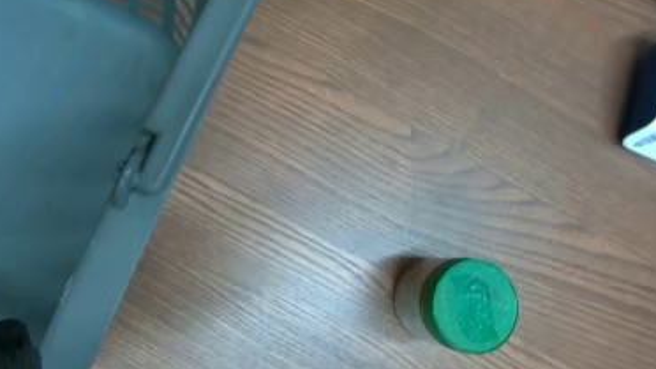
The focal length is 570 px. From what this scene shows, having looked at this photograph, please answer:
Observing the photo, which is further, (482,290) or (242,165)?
(242,165)

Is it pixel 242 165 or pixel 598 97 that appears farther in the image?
pixel 598 97

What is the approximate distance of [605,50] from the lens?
1.824ft

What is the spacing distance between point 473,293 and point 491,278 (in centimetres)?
1.8

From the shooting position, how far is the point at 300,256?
46.9 cm

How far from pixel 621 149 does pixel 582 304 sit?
6.05 inches

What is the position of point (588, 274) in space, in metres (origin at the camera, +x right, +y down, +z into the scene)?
(0.235, 0.081, 0.520)

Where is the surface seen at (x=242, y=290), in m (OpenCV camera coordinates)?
(-0.067, 0.083, 0.456)

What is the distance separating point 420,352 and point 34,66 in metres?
0.384

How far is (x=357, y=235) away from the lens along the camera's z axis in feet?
1.578

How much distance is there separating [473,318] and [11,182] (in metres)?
0.352

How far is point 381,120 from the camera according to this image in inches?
19.64

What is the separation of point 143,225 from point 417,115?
0.352 m

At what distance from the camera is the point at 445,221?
0.499 meters

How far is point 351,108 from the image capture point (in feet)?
1.622

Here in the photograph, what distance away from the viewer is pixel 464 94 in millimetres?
518

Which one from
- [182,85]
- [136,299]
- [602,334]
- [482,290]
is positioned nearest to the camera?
[182,85]

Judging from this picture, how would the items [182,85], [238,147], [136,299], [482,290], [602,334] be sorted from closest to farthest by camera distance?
[182,85], [482,290], [136,299], [238,147], [602,334]

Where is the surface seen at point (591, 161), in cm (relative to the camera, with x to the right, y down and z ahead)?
(24.8, -2.2, 53.7)

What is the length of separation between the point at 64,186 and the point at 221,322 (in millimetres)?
158

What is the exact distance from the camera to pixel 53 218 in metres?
0.431

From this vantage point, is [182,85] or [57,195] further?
[57,195]

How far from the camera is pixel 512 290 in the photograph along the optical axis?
16.25 inches
